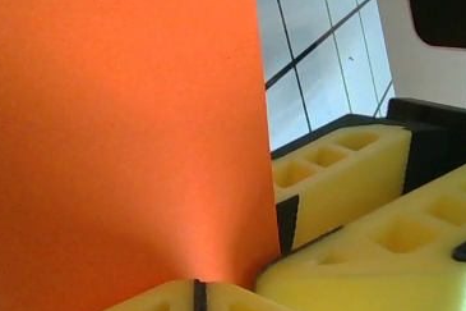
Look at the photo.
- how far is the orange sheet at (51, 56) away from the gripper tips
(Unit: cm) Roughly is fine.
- 5 cm
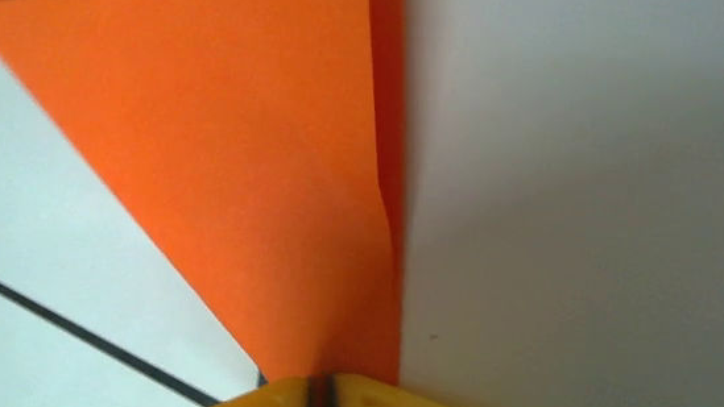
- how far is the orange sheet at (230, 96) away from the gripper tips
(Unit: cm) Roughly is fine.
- 6 cm
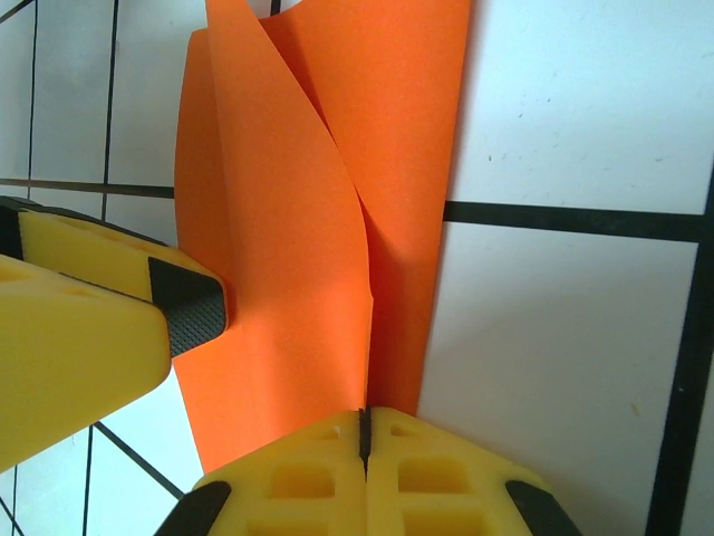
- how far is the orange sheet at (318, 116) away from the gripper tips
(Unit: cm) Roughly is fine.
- 7 cm
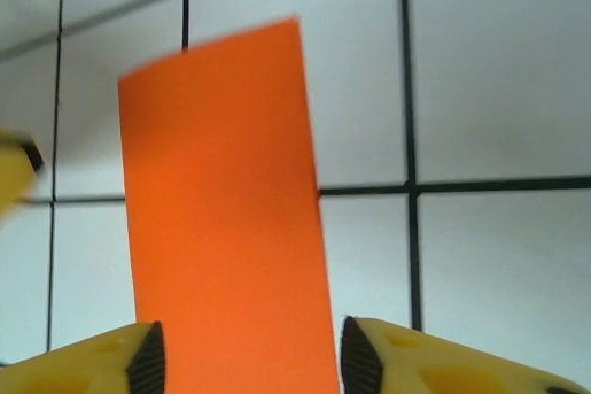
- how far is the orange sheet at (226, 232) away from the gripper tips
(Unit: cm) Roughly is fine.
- 10 cm
